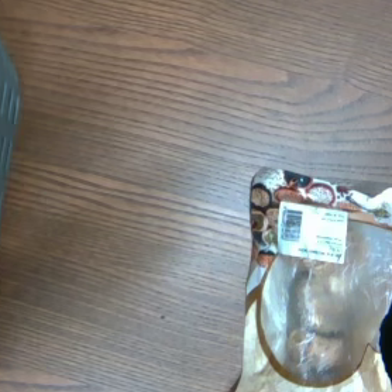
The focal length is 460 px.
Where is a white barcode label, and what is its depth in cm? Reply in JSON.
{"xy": [312, 227], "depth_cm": 33.8}
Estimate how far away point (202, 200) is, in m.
0.373
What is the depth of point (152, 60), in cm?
38.2
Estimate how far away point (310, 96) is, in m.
0.382
